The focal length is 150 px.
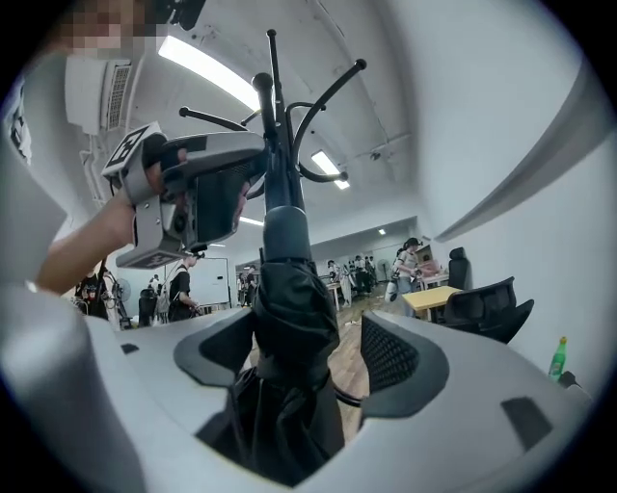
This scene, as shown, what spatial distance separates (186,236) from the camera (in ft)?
0.40

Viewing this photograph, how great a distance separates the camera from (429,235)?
2729 millimetres

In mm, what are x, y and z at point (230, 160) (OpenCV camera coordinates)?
(-71, -76, 115)

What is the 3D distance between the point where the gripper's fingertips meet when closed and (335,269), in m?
4.33

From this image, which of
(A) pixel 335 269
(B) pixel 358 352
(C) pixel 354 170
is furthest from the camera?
(A) pixel 335 269

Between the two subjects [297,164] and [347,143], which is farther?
[347,143]

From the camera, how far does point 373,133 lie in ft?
6.60

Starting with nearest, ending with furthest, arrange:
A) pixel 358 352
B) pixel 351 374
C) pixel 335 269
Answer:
pixel 351 374
pixel 358 352
pixel 335 269

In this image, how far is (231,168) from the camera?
0.13m

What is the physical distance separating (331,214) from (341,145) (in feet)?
6.71

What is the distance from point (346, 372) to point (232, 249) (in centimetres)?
468.4

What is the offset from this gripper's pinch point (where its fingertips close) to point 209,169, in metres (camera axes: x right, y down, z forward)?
(-0.083, -0.120, 0.005)

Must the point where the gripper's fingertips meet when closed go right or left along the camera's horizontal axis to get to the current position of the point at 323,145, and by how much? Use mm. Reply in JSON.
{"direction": "right", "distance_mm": 300}

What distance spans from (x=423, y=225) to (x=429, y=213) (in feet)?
1.77

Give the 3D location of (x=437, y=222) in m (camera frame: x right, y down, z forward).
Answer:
(2.306, -0.350, 2.085)

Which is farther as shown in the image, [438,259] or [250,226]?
[250,226]

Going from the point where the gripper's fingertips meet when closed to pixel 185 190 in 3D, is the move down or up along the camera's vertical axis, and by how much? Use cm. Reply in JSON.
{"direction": "up", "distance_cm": 10.5}

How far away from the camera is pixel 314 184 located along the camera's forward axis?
352.1cm

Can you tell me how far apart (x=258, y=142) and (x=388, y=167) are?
3.46m

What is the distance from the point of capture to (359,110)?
1630mm

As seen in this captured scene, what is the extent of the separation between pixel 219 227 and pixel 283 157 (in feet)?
0.45

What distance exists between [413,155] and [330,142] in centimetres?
154.9

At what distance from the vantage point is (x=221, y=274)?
2.66 m

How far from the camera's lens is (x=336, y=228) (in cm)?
404.1

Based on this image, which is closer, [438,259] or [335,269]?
[438,259]

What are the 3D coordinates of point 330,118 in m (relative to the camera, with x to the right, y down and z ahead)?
(0.335, -1.853, 1.783)

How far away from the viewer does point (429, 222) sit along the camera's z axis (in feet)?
8.29
